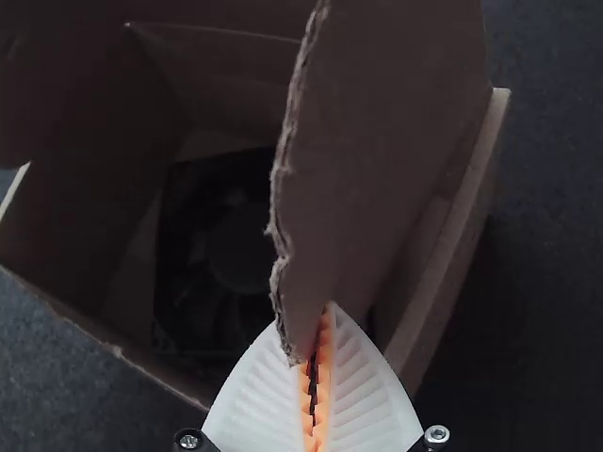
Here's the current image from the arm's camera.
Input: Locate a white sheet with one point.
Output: I can't spot any white sheet.
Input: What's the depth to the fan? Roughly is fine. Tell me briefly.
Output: Estimated at 24 cm.
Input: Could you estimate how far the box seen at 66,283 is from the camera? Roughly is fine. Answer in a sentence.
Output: The box seen at 66,283 sits about 24 cm away.
